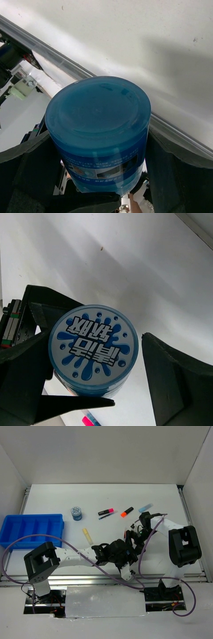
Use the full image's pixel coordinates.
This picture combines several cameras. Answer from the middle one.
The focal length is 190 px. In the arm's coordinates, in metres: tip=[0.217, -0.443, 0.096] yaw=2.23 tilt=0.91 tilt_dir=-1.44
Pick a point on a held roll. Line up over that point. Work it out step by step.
Held roll: pixel (93, 346)
Going straight down, the gripper lands at: (153, 308)
Offset right in the picture: about 0.021 m, after correcting for the viewing angle (in raw pixels, the point is left of the landing spot)
Offset up in the picture: about 0.010 m, after correcting for the viewing angle (in raw pixels, the point is below the landing spot)
Picture right, in the arm's axes = (cos(yaw), sin(yaw)) = (cos(2.23), sin(2.23)) = (-0.612, 0.790)
Picture up, in the arm's axes = (-sin(yaw), cos(yaw)) = (-0.790, -0.612)
Move = offset right * picture right + offset up * picture up = 0.021 * (-0.612, 0.790) + 0.010 * (-0.790, -0.612) = (-0.021, 0.010) m
Target = tip + move = (0.217, -0.443) + (-0.021, 0.010) = (0.196, -0.433) m
Distance to move = sqrt((-0.021)^2 + 0.010^2) = 0.023 m
Already lined up (within 0.02 m)? 0.023 >= 0.02, so no
